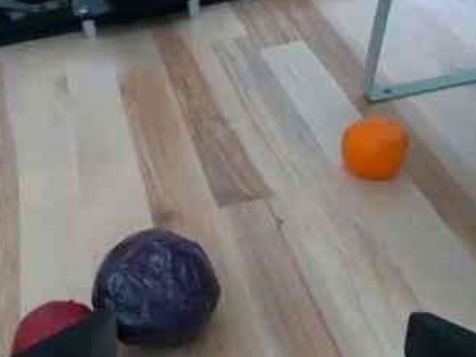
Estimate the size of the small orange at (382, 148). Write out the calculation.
True span ≈ 4.1 cm
Edge pixels: (342, 148), (407, 148)
Span in the image = 407 − 342 = 65 px
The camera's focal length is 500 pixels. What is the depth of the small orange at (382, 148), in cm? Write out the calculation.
Depth = focal length × true span / span in the image = 500 × 4.1 / 65 = 31.5 cm
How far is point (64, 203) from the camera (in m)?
0.346
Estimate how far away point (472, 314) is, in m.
0.269
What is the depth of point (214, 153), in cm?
36.9
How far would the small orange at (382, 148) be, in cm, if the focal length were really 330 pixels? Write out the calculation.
Depth = focal length × true span / span in the image = 330 × 4.1 / 65 = 20.8 cm
